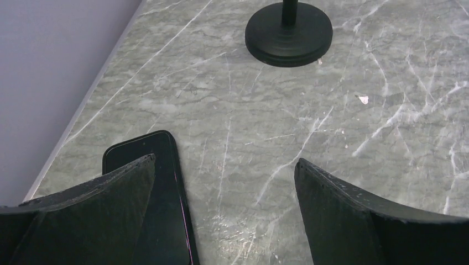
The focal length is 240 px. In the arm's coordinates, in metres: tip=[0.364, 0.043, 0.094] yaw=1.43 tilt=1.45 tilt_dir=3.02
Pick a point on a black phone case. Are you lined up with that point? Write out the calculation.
Black phone case: pixel (165, 247)
Going straight down, the gripper lands at: (236, 199)
Gap right in the image ≈ -0.058 m
Gap up in the image ≈ -0.041 m
Image right, in the arm's axes = (cos(yaw), sin(yaw)) = (cos(1.43), sin(1.43)) = (0.140, 0.990)
Image up, in the arm's axes = (-sin(yaw), cos(yaw)) = (-0.990, 0.140)
Move = gap right × image right + gap up × image up = -0.058 × (0.140, 0.990) + (-0.041) × (-0.990, 0.140) = (0.032, -0.063) m
New position = tip + move = (0.364, 0.043) + (0.032, -0.063) = (0.396, -0.020) m
Distance to move = √(0.032² + (-0.063)²) = 0.071 m
Lined up (within 0.02 m)? 0.071 ≥ 0.02, so no
